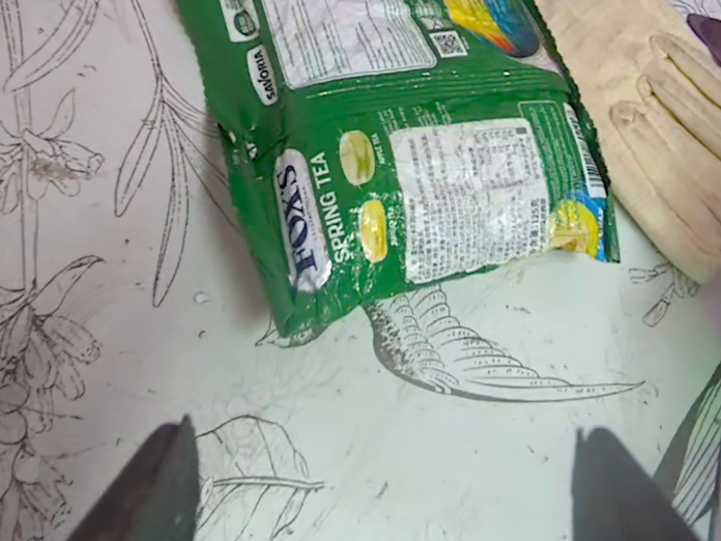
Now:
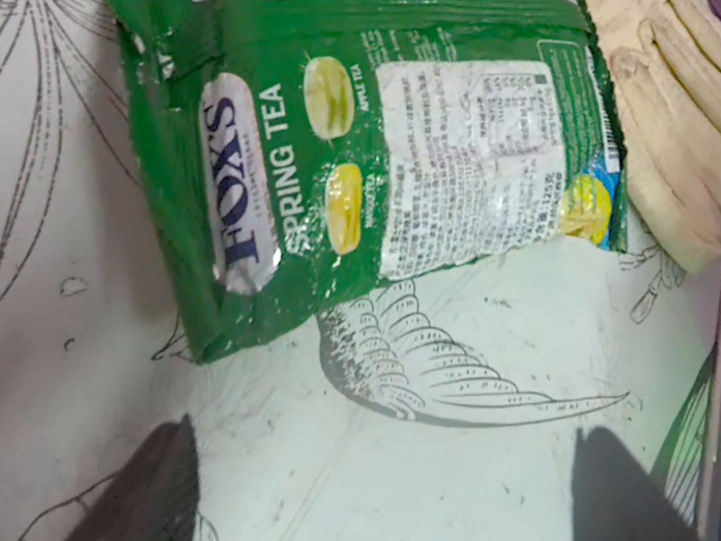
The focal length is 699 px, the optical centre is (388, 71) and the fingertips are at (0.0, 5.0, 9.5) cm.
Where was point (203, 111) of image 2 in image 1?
[276, 176]
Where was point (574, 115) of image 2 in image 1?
[554, 155]
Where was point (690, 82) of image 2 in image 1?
[689, 123]
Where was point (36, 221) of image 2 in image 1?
[176, 256]
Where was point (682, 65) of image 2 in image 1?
[680, 110]
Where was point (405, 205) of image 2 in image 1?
[418, 227]
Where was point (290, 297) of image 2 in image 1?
[341, 293]
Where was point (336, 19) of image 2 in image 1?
[360, 104]
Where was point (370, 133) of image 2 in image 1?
[387, 178]
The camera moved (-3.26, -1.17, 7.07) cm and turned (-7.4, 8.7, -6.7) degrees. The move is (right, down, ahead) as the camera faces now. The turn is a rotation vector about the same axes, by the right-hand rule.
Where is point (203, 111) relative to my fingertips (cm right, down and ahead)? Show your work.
In image 1: (276, 176)
Lens distortion: small
With the camera's turn undone = (276, 176) rotated by (7.4, -8.7, 6.7) degrees = (159, 67)
Disparity in x = 159 - 203 = -44 px
Pixels from centre = 159 - 388 = -229 px
Depth = (focal length × move right - pixels from centre × move ahead) / disparity = (699 × (-3.26) - (-229) × 7.07) / (-44) = (-2278.74 - (-1619.03)) / (-44) = -659.71 / (-44) = 15.0 cm
Right of the camera = (x - centre x) × depth / focal length = (203 - 388) × 15.0 / 699 = -4.0 cm
Down from the camera = (y - centre y) × depth / focal length = (111 - 71) × 15.0 / 699 = 0.9 cm
From the fingertips = (right, down, depth) - fingertips = (-4.0, 0.9, 15.0) - (0.0, 5.0, 9.5) = (-4.0, -4.1, 5.5) cm
Is that point where the fingertips would close? no
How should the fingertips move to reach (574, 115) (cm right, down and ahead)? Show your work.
In image 1: (554, 155)
Lens distortion: small
With the camera's turn undone = (554, 155) rotated by (7.4, -8.7, 6.7) degrees = (439, 76)
Disparity in x = 439 - 574 = -135 px
Pixels from centre = 439 - 388 = 51 px
Depth = (focal length × move right - pixels from centre × move ahead) / disparity = (699 × (-3.26) - 51 × 7.07) / (-135) = (-2278.74 - 360.57) / (-135) = -2639.31 / (-135) = 19.6 cm
Right of the camera = (x - centre x) × depth / focal length = (574 - 388) × 19.6 / 699 = 5.2 cm
Down from the camera = (y - centre y) × depth / focal length = (115 - 71) × 19.6 / 699 = 1.2 cm
From the fingertips = (right, down, depth) - fingertips = (5.2, 1.2, 19.6) - (0.0, 5.0, 9.5) = (5.2, -3.8, 10.1) cm
Is that point where the fingertips would close? no
